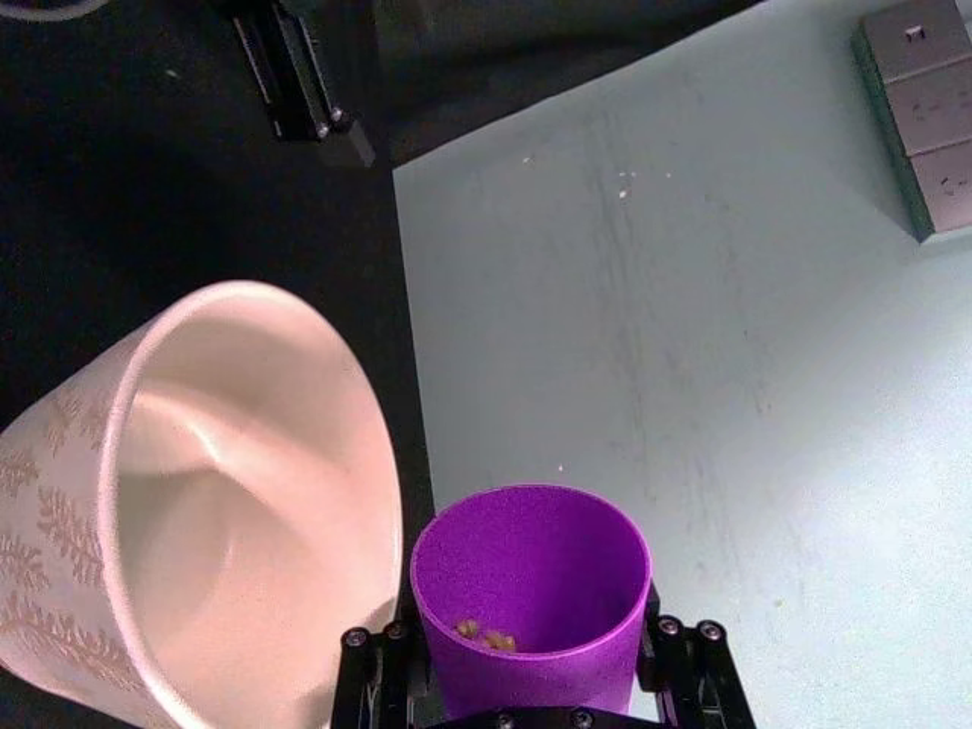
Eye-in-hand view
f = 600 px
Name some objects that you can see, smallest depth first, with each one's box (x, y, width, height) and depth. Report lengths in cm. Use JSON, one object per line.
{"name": "gray block", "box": [885, 59, 87, 97], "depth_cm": 63.7}
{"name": "gray block", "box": [863, 0, 109, 84], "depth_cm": 65.2}

